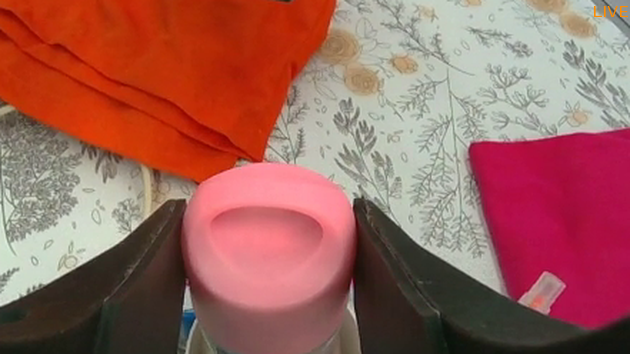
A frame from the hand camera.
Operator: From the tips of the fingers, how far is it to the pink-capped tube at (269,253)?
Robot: The straight-line distance between the gripper tips and the pink-capped tube at (269,253) is 2.9cm.
